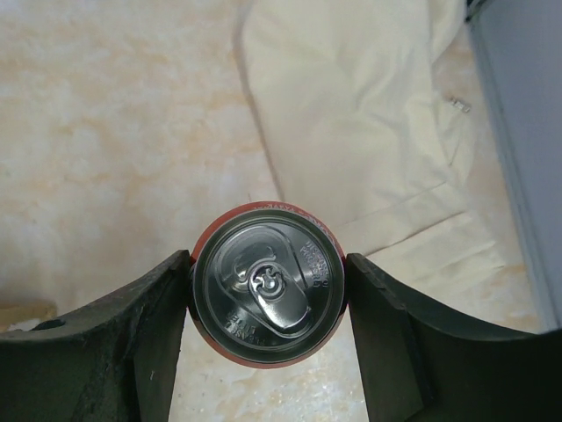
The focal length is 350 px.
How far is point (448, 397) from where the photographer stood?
62mm

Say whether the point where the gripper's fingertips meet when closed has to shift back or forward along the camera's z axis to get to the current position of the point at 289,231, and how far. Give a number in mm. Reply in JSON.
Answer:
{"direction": "back", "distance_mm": 19}

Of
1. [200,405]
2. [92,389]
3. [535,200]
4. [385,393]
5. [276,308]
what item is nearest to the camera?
[92,389]

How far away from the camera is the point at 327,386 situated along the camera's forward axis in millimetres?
303

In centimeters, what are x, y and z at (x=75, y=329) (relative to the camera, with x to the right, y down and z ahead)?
(-4.3, 2.4, 7.1)

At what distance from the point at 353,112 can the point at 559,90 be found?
239mm

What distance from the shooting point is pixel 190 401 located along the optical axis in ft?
0.942

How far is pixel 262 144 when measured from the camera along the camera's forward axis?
1.132ft

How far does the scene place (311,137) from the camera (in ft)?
1.002

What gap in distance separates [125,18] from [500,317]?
48.9 cm

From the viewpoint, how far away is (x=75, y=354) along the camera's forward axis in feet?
0.194

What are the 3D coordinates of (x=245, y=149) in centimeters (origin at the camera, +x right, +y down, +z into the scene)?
(-3.5, -6.4, 34.1)

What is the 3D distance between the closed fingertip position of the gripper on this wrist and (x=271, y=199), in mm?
186

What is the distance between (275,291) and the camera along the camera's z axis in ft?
0.409

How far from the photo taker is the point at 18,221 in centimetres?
30.0

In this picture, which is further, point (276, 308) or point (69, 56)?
point (69, 56)

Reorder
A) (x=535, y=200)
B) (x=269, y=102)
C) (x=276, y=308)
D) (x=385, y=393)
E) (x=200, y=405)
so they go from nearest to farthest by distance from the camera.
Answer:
(x=385, y=393), (x=276, y=308), (x=200, y=405), (x=269, y=102), (x=535, y=200)

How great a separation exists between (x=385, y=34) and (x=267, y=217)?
0.262 meters

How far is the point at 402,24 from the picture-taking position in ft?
1.020

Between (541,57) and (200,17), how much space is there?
14.85 inches

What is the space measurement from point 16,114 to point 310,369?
360mm

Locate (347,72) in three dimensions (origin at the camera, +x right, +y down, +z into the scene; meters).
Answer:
(0.060, -0.129, 0.312)

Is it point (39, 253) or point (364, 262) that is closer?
point (364, 262)

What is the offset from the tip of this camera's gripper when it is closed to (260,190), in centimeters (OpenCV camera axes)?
(-1.6, -4.3, 18.5)

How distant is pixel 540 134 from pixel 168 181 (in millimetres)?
409

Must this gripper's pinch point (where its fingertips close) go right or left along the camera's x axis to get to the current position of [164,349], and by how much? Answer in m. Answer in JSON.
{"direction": "left", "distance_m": 0.032}

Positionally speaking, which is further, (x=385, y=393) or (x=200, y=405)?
(x=200, y=405)
